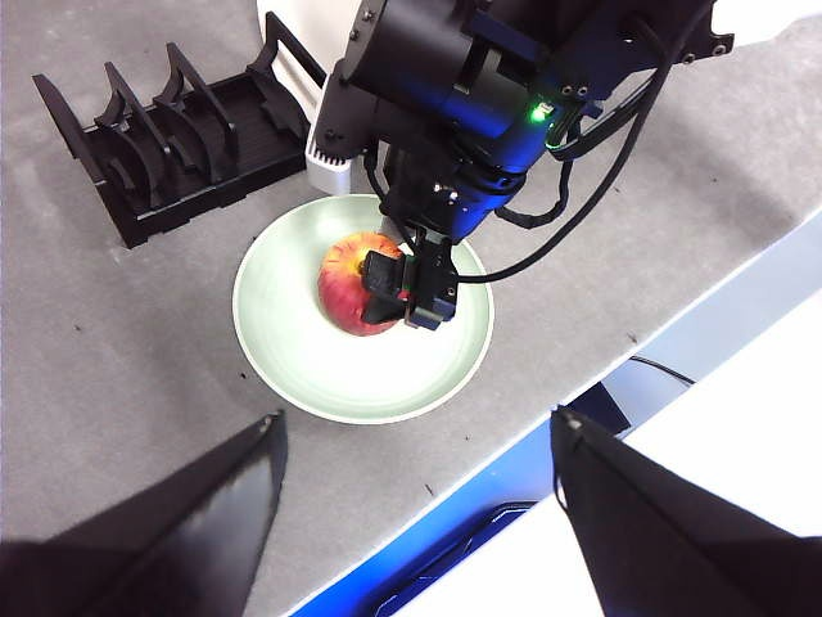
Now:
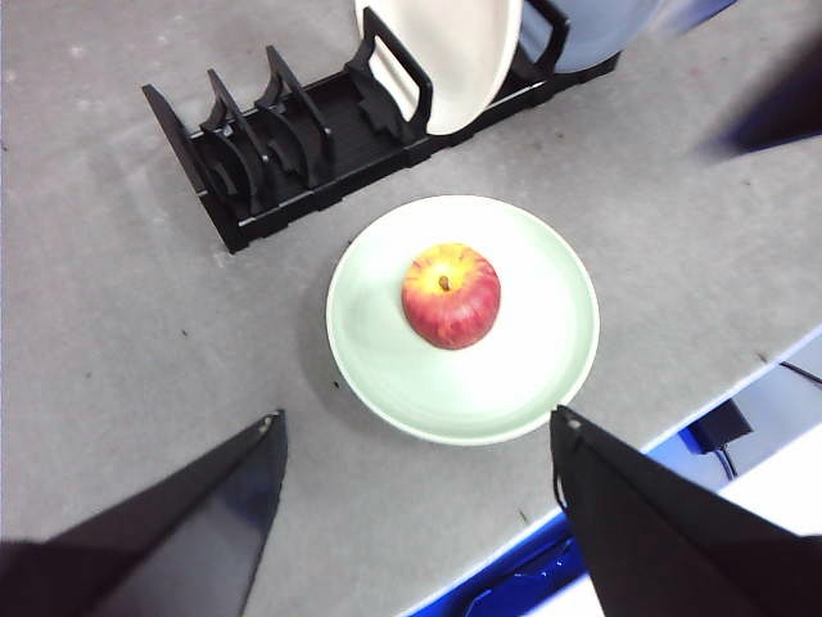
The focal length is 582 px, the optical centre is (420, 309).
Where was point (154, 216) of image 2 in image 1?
[44, 210]
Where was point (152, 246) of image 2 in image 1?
[41, 240]
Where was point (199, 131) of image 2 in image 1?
[94, 126]
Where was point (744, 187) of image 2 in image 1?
[614, 193]
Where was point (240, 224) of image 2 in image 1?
[139, 218]
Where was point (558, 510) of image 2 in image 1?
[461, 482]
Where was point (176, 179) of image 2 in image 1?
[68, 173]
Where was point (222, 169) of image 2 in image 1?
[119, 163]
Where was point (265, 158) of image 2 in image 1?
[167, 151]
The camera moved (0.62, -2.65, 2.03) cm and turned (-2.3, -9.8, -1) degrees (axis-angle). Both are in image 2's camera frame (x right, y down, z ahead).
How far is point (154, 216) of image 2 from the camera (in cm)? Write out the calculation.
Same point in image 1: (44, 210)
Lens distortion: small
With the camera's turn undone = (44, 210) rotated by (2.3, 9.8, 1) degrees = (172, 190)
Shift in y = 190 - 216 = -26 px
Pixels from centre = 190 - 309 = -119 px
Depth = (focal length * move down - pixels from centre * move ahead) / shift = (582 * (-2.65) - (-119) * 2.03) / (-26) = (-1542.3 - (-241.57)) / (-26) = -1300.73 / (-26) = 50.0 cm
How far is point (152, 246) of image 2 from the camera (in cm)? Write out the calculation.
Same point in image 1: (41, 240)
Lens distortion: small
With the camera's turn undone = (41, 240) rotated by (2.3, 9.8, 1) degrees = (169, 218)
Shift in y = 218 - 246 = -28 px
Pixels from centre = 218 - 309 = -91 px
Depth = (focal length * move down - pixels from centre * move ahead) / shift = (582 * (-2.65) - (-91) * 2.03) / (-28) = (-1542.3 - (-184.73)) / (-28) = -1357.57 / (-28) = 48.5 cm
